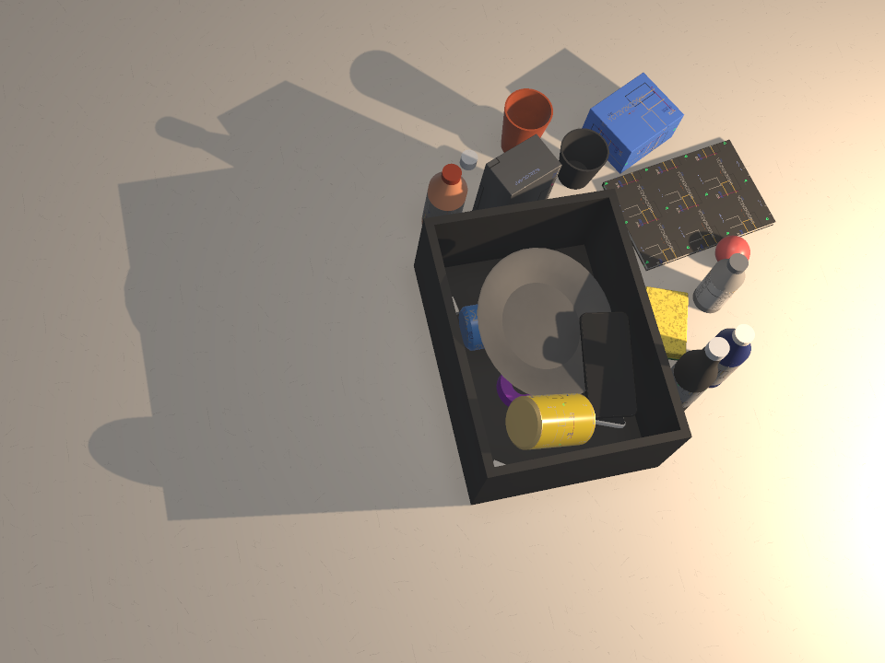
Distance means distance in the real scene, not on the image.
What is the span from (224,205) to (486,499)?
0.634 meters

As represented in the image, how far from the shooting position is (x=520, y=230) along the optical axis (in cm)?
178.2

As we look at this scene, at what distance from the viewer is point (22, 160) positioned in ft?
6.039

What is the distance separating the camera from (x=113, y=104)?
6.219 ft

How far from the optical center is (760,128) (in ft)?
6.628

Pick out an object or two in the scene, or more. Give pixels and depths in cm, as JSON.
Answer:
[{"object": "bottle", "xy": [699, 369], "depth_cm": 165.1}]

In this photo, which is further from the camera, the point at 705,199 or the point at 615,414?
the point at 705,199

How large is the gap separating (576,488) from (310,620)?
44.4 cm

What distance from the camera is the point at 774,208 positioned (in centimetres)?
196.4

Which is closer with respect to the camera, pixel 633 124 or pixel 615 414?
pixel 615 414

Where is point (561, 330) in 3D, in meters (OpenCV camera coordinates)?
(0.177, -0.002, 1.700)

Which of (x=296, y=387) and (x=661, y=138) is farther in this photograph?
(x=661, y=138)

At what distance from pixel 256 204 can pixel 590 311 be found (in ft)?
1.867

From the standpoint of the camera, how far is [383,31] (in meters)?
2.006

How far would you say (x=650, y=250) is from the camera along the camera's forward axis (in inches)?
74.60

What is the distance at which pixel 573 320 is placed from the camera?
171.2 cm

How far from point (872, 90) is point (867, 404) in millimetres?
607

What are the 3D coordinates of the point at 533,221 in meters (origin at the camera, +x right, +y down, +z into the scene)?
(0.139, -0.169, 1.761)
